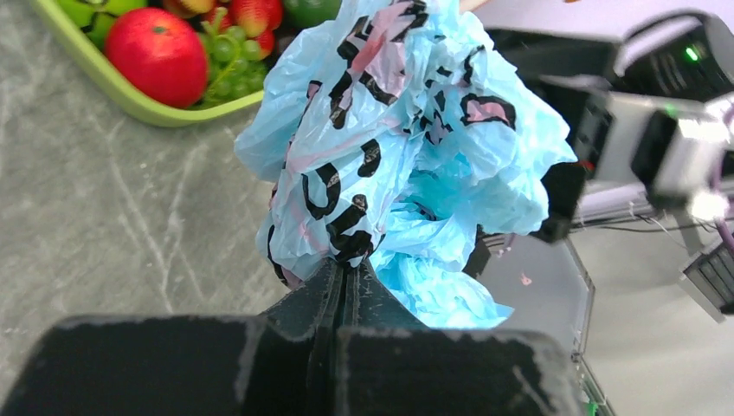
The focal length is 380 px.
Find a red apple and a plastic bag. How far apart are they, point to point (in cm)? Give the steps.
Red apple: at (154, 48), depth ≈ 28.5 cm
Plastic bag: at (403, 140), depth ≈ 12.2 cm
Difference in the image plane ≈ 20.3 cm
Depth difference = 28.5 − 12.2 = 16.3 cm
Total distance = √(difference in the image plane² + depth difference²) = √(20.3² + 16.3²) = 26.0 cm
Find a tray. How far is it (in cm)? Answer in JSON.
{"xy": [144, 108], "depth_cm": 29.7}
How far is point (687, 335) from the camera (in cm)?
104.2
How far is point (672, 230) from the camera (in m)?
0.86
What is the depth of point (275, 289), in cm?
42.0
